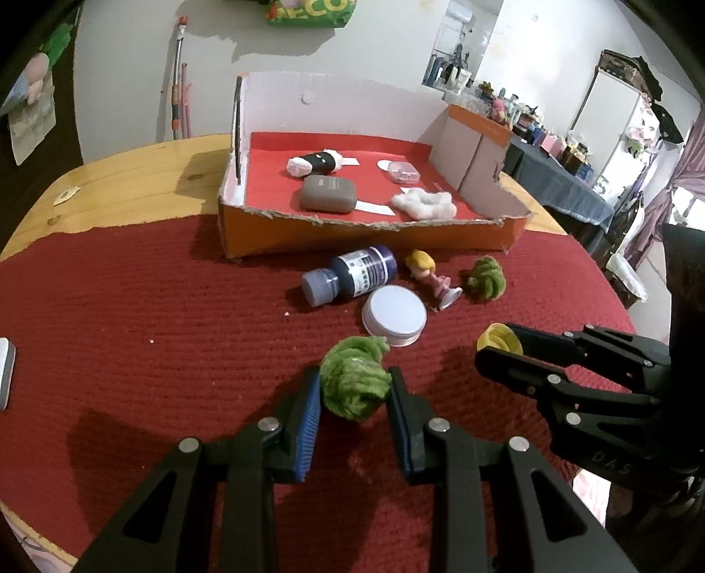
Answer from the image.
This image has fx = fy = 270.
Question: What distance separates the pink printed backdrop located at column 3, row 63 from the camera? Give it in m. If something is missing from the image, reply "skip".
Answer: skip

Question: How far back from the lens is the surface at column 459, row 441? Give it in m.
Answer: Around 0.068m.

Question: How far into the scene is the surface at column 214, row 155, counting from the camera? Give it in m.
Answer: Around 0.283m.

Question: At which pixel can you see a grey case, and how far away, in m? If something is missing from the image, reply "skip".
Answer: column 328, row 194, 0.208m

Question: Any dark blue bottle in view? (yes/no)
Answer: Yes.

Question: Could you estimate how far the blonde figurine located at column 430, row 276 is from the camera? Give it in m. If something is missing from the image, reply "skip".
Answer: Around 0.186m.

